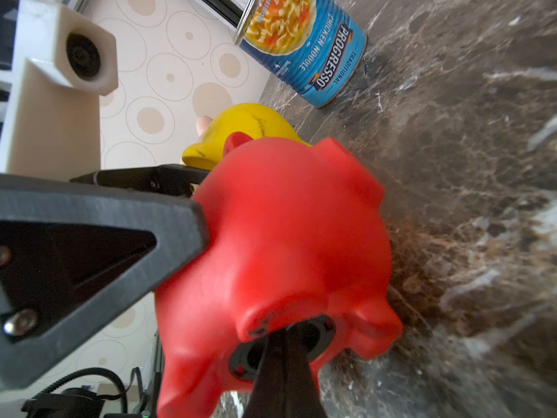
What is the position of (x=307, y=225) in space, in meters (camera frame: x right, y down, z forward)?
(0.010, 0.005, 0.077)

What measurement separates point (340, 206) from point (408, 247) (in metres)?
0.057

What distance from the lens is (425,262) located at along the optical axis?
0.108 meters

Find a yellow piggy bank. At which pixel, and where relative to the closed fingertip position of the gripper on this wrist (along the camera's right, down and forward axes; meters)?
[247, 123], offset (-0.029, -0.118, 0.103)

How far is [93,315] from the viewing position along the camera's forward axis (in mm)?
78

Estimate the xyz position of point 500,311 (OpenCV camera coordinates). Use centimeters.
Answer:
(7.8, 3.4, 8.0)

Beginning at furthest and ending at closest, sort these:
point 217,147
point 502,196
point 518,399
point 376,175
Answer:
1. point 217,147
2. point 376,175
3. point 502,196
4. point 518,399

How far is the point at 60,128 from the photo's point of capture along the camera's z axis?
120mm

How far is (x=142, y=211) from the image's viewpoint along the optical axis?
7.3 centimetres

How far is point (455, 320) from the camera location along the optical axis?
9.0cm

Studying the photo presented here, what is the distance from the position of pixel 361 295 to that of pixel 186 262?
6.2 centimetres

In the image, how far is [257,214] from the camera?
0.076 m

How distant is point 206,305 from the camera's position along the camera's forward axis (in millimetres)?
73

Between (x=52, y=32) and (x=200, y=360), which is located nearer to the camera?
(x=200, y=360)

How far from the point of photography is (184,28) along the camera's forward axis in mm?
591

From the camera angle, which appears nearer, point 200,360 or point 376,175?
point 200,360

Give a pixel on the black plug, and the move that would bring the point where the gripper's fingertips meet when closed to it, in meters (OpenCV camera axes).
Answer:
(318, 336), offset (0.013, -0.004, -0.004)

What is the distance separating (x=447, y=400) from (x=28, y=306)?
147 millimetres

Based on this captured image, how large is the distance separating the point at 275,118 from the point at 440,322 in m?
0.178
